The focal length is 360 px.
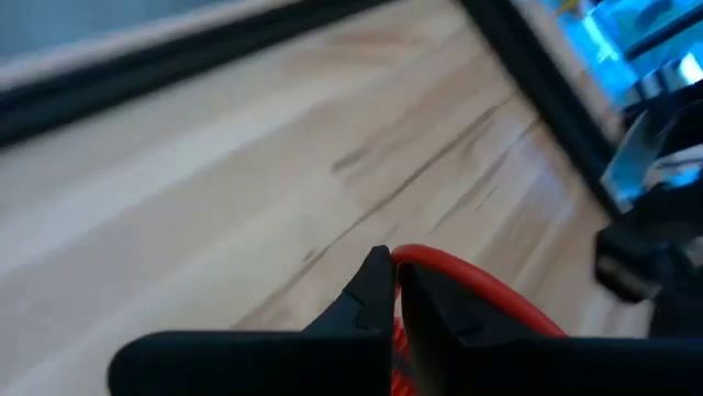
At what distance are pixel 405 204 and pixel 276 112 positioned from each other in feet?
0.392

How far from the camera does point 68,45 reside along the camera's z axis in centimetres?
19.8

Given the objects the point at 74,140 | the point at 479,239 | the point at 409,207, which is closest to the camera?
the point at 74,140

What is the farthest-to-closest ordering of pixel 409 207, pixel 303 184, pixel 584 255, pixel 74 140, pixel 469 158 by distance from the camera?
1. pixel 584 255
2. pixel 469 158
3. pixel 409 207
4. pixel 303 184
5. pixel 74 140

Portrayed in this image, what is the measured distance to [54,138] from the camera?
0.609 ft

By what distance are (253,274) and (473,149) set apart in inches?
9.23

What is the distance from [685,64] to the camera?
2.312 metres

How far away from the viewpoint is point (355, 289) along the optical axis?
73 mm

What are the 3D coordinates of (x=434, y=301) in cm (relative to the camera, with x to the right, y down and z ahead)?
(1.5, 1.9, 6.8)

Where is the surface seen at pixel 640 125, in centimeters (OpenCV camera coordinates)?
(37.8, -10.0, 46.5)

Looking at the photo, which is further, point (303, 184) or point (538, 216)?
point (538, 216)

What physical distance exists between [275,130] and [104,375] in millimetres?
167

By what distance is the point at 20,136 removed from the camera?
0.177m

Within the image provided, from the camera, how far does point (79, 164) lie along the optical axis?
18.8 centimetres

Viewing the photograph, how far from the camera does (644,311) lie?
392mm

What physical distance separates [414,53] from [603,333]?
0.332m

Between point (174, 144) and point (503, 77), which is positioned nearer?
point (174, 144)

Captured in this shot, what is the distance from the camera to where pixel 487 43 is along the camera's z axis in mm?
400

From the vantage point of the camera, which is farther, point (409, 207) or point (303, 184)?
point (409, 207)

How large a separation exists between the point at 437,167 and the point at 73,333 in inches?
10.49

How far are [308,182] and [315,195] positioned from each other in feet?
0.035

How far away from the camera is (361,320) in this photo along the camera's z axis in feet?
0.201

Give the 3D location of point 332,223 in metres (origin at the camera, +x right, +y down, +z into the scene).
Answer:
(-0.016, 0.015, 0.247)
